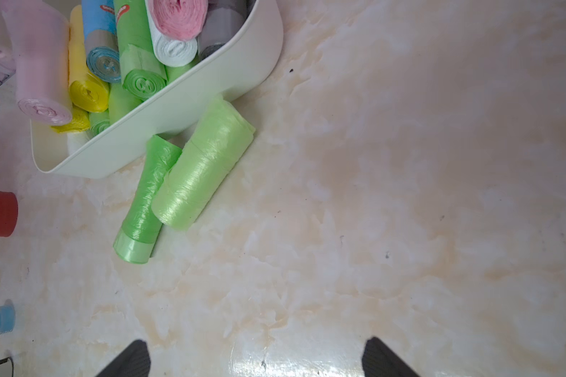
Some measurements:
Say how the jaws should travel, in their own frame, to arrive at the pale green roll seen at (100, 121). left 0.207 m, up 0.048 m, forward 0.281 m
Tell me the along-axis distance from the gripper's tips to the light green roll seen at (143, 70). 0.213 m
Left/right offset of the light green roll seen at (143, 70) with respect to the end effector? left 0.110 m
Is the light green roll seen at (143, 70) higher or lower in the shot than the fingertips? higher
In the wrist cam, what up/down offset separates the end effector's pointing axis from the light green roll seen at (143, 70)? up 0.101 m
